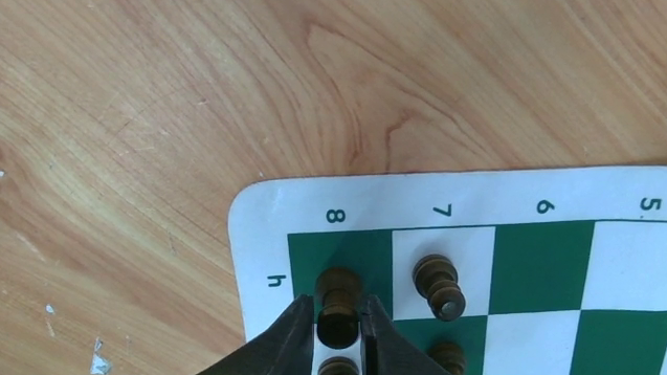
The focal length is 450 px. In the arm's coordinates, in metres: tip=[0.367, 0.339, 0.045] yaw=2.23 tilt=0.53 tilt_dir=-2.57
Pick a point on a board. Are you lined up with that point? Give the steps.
Board: pixel (629, 264)
Going straight down, the gripper lands at: (337, 292)
Offset right in the image ~ 0.111 m
Offset up in the image ~ 0.004 m
Image right, in the arm's axes = (cos(yaw), sin(yaw)) = (cos(2.23), sin(2.23)) = (-0.612, 0.790)
Image up, in the arm's axes = (-sin(yaw), cos(yaw)) = (-0.790, -0.612)
Move = offset right * image right + offset up * image up = 0.111 * (-0.612, 0.790) + 0.004 * (-0.790, -0.612) = (-0.071, 0.085) m
New position = tip + move = (0.367, 0.339) + (-0.071, 0.085) = (0.296, 0.424) m
Distance to move = sqrt((-0.071)**2 + 0.085**2) = 0.111 m
Lined up (within 0.02 m)? 0.111 >= 0.02, so no
